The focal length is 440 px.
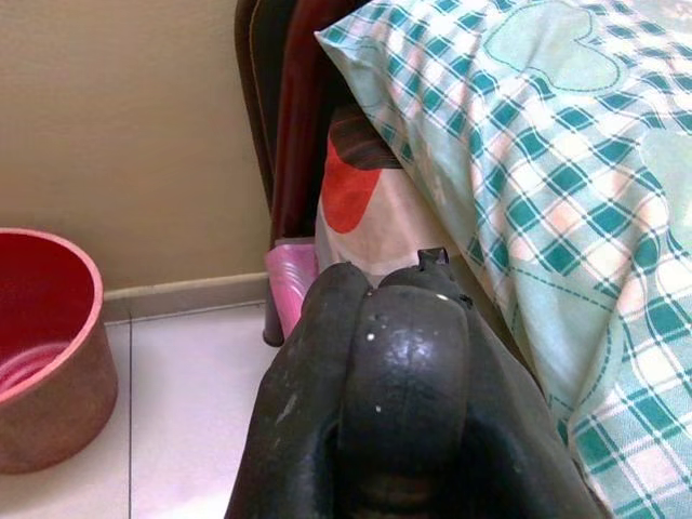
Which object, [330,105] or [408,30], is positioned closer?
[408,30]

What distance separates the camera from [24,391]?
0.494 m

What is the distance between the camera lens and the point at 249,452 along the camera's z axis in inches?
2.44

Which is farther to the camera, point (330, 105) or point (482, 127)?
point (330, 105)

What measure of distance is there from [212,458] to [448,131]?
0.656 meters

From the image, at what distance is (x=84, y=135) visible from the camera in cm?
54.5

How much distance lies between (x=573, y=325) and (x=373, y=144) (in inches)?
9.27

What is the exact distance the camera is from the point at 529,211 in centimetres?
22.3

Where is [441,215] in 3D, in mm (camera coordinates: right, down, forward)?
(63, -25, 293)

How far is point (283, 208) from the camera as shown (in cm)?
55.6

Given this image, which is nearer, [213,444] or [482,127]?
[482,127]

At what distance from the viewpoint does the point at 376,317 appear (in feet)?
0.204

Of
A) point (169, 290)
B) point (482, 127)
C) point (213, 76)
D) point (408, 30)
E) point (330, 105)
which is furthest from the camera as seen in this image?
point (169, 290)

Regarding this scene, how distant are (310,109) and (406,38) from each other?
0.148 meters

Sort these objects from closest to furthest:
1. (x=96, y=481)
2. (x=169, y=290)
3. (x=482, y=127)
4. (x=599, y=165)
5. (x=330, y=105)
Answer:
(x=599, y=165)
(x=482, y=127)
(x=330, y=105)
(x=96, y=481)
(x=169, y=290)

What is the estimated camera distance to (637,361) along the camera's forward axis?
0.172 metres

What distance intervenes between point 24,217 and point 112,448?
0.374 meters

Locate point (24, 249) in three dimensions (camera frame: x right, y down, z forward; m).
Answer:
(-0.441, -0.006, 0.607)

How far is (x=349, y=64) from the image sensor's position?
36.2cm

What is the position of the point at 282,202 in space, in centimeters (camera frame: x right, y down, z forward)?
(-7.9, -6.3, 55.2)

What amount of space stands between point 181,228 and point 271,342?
26.8cm

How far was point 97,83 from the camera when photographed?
0.501 m

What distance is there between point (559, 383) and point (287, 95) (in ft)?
1.188
